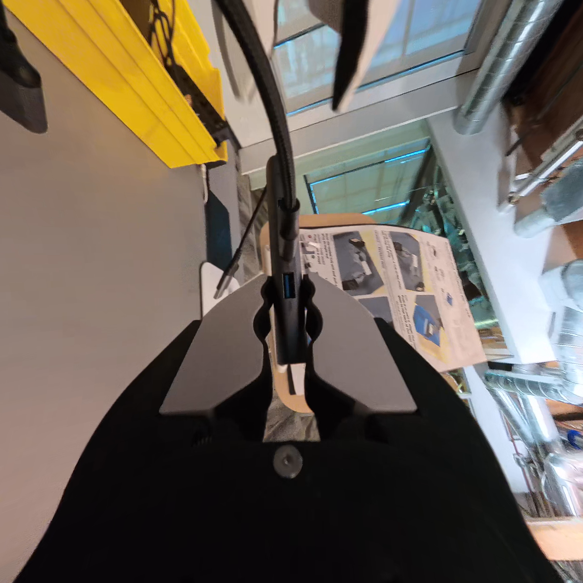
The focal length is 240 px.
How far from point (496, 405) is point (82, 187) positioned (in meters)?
4.47

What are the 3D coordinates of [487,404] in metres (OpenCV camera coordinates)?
(2.611, 1.505, 3.263)

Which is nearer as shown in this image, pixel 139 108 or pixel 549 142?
pixel 139 108

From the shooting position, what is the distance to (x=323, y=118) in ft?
10.31

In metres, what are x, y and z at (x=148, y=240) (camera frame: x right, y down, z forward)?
(-0.198, -0.070, 0.339)

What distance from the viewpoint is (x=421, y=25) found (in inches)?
95.47

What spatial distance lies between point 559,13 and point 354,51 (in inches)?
152.45

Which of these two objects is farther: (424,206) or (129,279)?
(424,206)

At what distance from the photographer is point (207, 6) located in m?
2.01

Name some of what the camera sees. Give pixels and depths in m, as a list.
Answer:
- yellow bin [132,72]: 0.274 m
- slim grey hub [288,315]: 0.113 m

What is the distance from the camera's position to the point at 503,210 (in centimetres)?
249.6

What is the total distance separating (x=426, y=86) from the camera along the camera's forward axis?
2920mm

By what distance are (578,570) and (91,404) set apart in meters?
4.11

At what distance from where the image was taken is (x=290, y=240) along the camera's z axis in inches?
4.27

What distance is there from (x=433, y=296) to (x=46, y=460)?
0.56 m

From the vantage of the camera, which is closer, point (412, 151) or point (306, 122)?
point (306, 122)

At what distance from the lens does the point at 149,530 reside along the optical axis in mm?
41

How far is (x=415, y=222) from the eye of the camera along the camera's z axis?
4.99 meters
